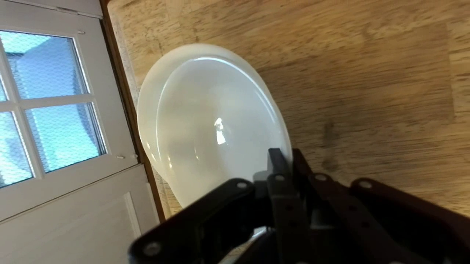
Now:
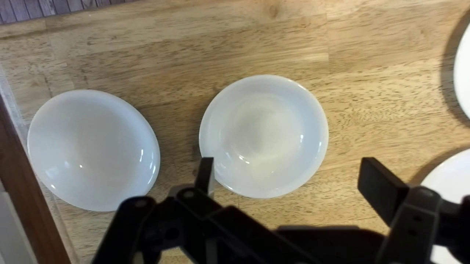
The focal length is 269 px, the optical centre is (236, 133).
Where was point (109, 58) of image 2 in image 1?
[224, 9]
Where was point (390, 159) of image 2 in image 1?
out of view
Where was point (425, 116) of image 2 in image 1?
out of view
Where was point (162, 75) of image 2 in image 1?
[287, 23]
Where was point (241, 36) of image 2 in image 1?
out of view
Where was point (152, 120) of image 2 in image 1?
[271, 88]
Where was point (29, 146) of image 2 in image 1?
[137, 116]
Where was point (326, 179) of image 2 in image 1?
out of view
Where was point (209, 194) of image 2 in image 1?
on the gripper
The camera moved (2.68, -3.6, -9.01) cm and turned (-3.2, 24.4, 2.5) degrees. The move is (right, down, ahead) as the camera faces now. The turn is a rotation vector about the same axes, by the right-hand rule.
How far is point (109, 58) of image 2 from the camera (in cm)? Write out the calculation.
Same point in image 1: (224, 9)
Lens distortion: small
With the camera's turn undone = (224, 9) rotated by (3.2, -24.4, -2.5) degrees = (90, -24)
Disparity in y = -24 − 58 = -82 px
Pixels from centre = -24 − 133 = -157 px
Depth = (focal length × move down − pixels from centre × move ahead) / disparity = (269 × (-3.6) − (-157) × (-9.01)) / (-82) = (-968.4 − 1414.57) / (-82) = -2382.97 / (-82) = 29.1 cm
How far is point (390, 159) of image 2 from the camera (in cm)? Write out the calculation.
Same point in image 1: out of view, so can't triangulate
Depth ≈ 32.8 cm
